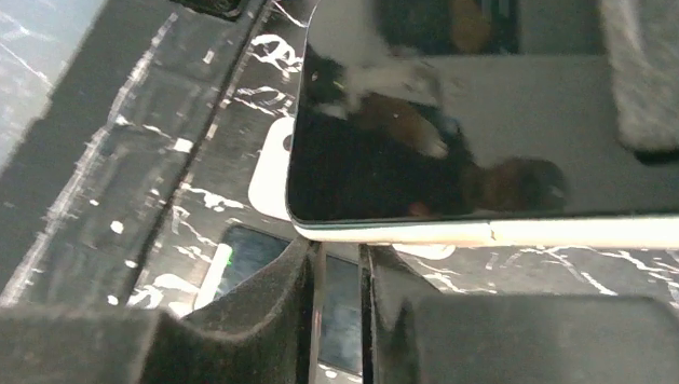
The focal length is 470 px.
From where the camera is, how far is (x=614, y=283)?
337mm

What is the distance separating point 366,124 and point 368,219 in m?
0.022

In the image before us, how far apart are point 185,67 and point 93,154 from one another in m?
0.097

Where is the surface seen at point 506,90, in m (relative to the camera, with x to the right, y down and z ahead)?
(0.030, -0.018, 0.082)

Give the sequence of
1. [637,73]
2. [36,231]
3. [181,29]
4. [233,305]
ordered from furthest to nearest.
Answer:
[181,29] → [36,231] → [233,305] → [637,73]

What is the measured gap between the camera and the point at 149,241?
1.121ft

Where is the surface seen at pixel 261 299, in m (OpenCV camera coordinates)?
(-0.014, 0.019, 0.084)

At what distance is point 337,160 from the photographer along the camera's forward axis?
0.113m

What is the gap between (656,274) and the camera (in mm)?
340

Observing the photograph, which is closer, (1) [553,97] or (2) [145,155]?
(1) [553,97]

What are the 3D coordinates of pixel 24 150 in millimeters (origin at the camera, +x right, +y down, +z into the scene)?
(-233, -31, 356)

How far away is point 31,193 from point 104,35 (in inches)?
5.43

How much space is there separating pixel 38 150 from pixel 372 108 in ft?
1.117

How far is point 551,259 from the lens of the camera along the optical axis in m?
0.342

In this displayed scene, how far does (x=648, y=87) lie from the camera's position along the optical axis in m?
0.059

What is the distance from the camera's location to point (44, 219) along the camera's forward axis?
0.342m

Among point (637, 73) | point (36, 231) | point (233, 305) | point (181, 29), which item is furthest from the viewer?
point (181, 29)

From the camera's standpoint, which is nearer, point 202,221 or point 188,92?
point 202,221

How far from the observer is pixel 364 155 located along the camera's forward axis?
0.106 metres

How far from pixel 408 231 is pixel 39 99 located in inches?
14.81

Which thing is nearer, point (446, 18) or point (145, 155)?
point (446, 18)

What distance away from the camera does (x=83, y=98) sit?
369 millimetres

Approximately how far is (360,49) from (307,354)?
0.072m
